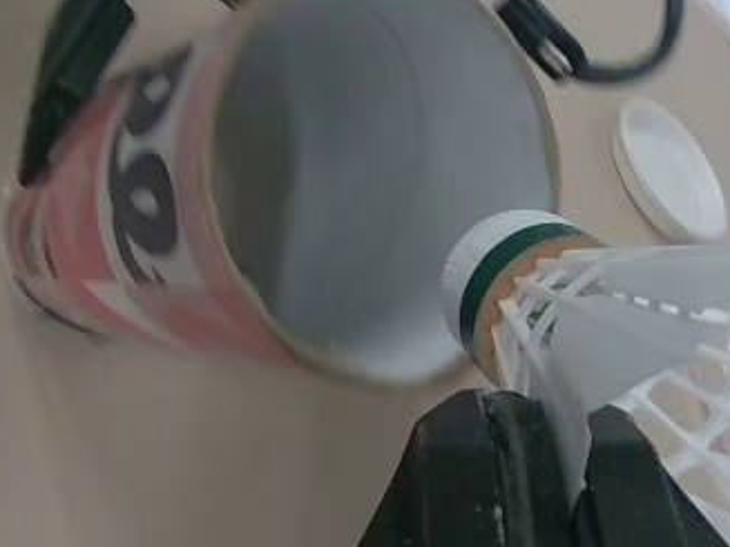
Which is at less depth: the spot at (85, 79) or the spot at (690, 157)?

the spot at (85, 79)

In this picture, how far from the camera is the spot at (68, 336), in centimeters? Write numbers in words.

twenty-five centimetres

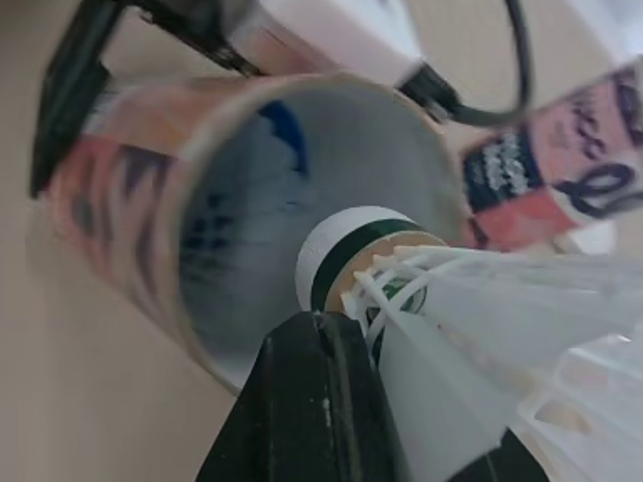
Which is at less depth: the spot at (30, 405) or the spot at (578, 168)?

the spot at (30, 405)

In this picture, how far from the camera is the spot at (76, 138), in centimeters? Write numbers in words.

twenty centimetres

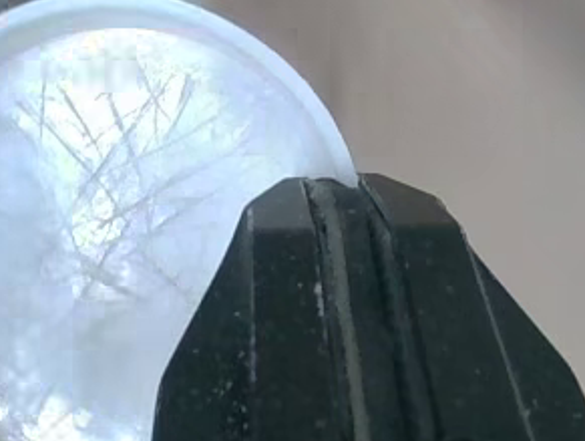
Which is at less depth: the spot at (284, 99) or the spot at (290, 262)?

the spot at (290, 262)

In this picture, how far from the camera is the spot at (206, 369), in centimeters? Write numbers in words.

six centimetres

